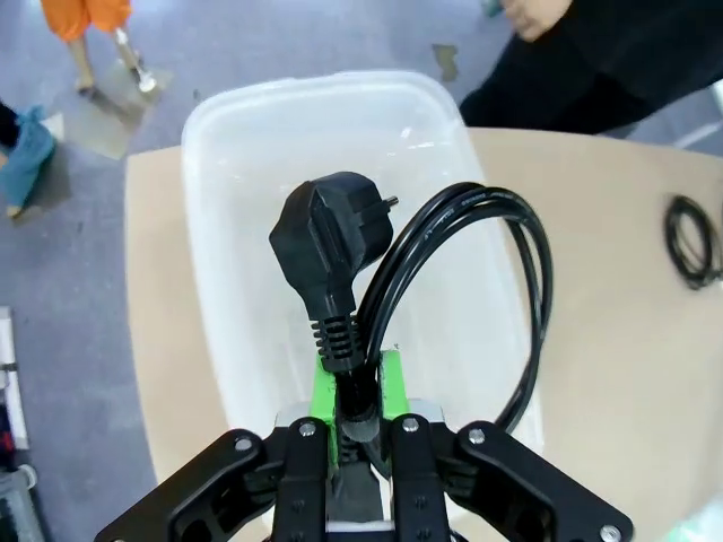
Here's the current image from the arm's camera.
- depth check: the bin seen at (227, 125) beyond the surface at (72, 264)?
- No
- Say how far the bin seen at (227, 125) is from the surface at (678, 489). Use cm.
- 74 cm
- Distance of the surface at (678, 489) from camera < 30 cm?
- No
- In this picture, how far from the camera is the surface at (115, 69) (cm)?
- 123 cm
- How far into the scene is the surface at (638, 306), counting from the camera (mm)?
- 443 mm
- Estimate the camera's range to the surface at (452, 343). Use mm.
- 388 mm
